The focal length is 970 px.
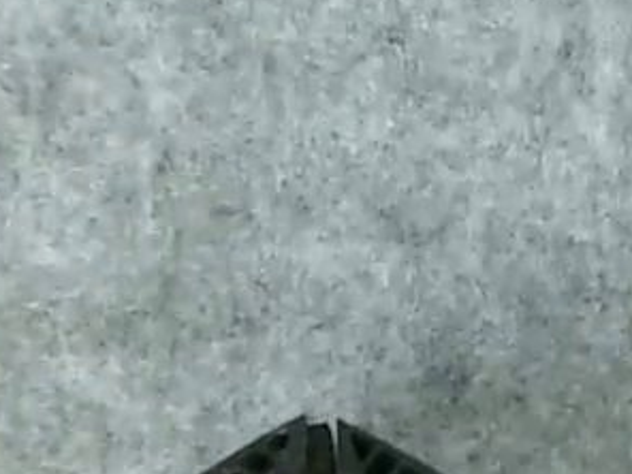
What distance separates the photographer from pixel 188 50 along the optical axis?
169 millimetres

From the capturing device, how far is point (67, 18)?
173 millimetres

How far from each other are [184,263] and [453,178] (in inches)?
1.85

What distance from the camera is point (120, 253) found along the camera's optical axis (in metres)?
0.167

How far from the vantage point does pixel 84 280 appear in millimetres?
167

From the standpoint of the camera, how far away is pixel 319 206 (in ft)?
0.535

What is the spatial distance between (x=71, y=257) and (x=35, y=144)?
0.020m

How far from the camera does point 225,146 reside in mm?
166

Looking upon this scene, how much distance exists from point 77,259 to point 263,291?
0.032 metres

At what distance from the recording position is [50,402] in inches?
6.50

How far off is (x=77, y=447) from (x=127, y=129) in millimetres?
54

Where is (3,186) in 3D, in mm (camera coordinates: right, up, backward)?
(-53, 8, -171)

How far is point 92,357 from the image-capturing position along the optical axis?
0.542ft

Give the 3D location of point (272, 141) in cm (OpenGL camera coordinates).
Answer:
(-0.7, 1.6, -16.5)

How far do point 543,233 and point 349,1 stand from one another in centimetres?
5.1

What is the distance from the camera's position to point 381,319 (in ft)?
0.522

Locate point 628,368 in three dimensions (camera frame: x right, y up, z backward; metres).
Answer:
(0.051, -0.021, -0.152)

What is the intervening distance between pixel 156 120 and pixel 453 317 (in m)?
0.060
